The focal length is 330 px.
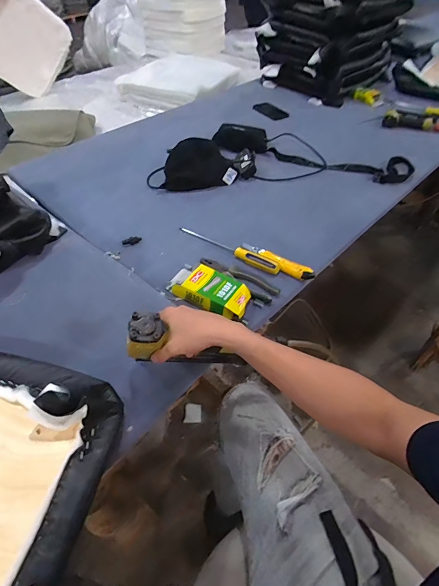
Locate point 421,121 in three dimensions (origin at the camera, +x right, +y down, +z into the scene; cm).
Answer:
(83.9, -71.2, 137.8)

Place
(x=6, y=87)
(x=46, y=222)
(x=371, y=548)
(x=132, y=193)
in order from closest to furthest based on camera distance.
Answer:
(x=371, y=548) < (x=46, y=222) < (x=132, y=193) < (x=6, y=87)

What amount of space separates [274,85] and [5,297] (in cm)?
155.4

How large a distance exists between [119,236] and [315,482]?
67.8cm

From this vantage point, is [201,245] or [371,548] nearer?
[371,548]

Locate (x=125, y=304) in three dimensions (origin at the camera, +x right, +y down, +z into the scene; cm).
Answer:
(-19.5, 2.4, 68.9)

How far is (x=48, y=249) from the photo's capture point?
795mm

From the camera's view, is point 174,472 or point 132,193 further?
point 174,472

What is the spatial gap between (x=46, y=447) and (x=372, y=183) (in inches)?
41.42

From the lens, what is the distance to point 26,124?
4.493 feet

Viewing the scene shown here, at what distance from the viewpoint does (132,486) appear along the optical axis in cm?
105.6

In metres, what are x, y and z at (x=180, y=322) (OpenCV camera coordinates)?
(-0.055, 0.041, 0.470)

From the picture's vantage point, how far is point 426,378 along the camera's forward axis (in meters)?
1.478

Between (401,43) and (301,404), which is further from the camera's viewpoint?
(401,43)

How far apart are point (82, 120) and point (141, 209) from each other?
2.916 feet

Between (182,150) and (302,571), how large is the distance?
0.987m

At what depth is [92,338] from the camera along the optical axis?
2.038 ft

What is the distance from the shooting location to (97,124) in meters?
1.630

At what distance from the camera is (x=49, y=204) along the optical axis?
966mm

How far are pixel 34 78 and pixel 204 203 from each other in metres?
1.719

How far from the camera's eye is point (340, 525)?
0.493 metres

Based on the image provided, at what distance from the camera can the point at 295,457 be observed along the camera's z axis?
21.66 inches

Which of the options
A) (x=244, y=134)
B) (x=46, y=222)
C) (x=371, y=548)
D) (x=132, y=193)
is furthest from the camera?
(x=244, y=134)
